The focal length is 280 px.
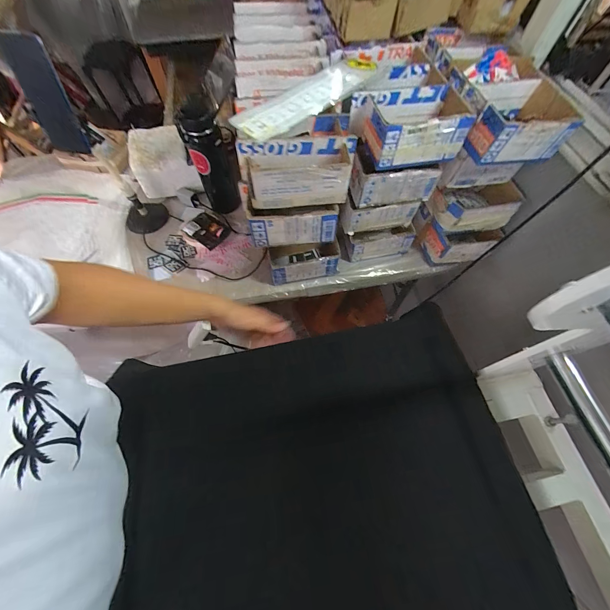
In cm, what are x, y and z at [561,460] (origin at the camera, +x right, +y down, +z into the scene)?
(46.2, 27.9, 51.4)

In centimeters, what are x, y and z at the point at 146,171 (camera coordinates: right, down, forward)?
(-40.8, -34.7, 73.3)

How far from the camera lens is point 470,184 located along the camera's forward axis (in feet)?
1.950

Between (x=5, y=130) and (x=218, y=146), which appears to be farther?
(x=5, y=130)

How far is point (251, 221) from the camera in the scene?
0.467 metres

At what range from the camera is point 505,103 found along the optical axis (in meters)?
0.534

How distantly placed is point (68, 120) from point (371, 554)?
2.828 feet

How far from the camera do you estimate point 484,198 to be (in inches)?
27.25

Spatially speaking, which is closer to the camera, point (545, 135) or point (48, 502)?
point (48, 502)

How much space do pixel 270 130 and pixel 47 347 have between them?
399 millimetres

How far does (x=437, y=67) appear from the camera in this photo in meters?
0.525

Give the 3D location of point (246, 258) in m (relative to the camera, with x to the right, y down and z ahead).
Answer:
(-0.149, -0.120, 0.724)

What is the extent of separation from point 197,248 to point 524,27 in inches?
32.52

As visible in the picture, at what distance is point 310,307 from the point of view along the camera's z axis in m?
1.347

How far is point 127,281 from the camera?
0.405 m

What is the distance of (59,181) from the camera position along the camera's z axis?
2.816 feet

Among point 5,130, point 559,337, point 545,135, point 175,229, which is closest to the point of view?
point 559,337

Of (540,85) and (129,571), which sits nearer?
(129,571)

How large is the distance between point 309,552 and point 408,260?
60.7 cm

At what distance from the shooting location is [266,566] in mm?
385

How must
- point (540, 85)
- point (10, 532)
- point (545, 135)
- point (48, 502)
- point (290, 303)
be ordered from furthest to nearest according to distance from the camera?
1. point (290, 303)
2. point (540, 85)
3. point (545, 135)
4. point (48, 502)
5. point (10, 532)

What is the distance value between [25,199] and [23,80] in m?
0.478

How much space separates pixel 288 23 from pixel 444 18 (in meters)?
0.315
